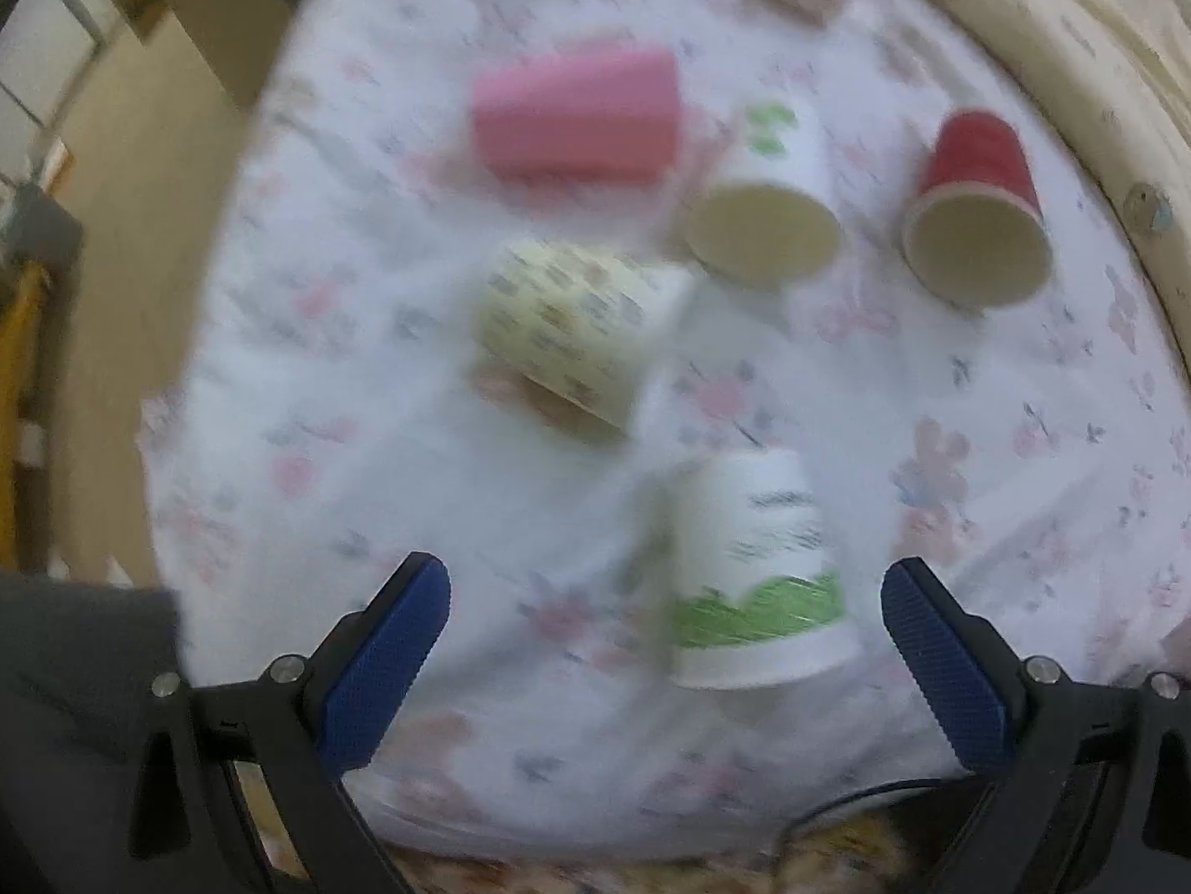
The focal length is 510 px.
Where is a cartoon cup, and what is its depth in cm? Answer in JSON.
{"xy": [584, 319], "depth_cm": 16.6}
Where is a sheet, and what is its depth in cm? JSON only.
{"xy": [338, 429], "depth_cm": 18.8}
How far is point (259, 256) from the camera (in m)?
0.187
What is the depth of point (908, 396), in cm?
24.6
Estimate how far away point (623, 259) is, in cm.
17.8
